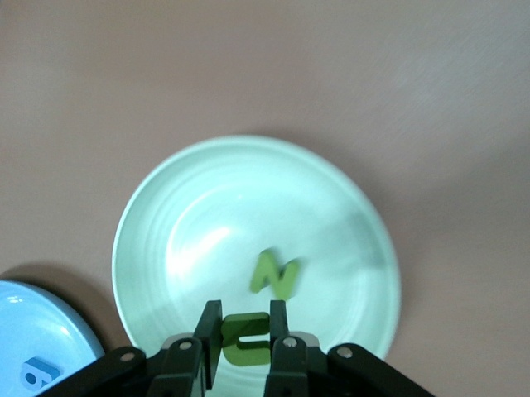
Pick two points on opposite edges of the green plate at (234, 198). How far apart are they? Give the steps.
Actual size ≈ 19.0 cm
Edges: (114, 245), (392, 247)
Apparent size = sqrt((392 - 114)^2 + (247 - 245)^2) = 278 px
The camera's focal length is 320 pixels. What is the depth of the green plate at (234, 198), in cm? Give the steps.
Depth = focal length * actual size / apparent size = 320 * 19.0 / 278 = 21.9 cm
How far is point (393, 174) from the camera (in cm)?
21.2
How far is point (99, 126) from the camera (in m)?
0.259
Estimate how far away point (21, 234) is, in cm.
29.0
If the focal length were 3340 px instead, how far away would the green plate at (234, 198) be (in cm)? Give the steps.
Depth = focal length * actual size / apparent size = 3340 * 19.0 / 278 = 228.3 cm
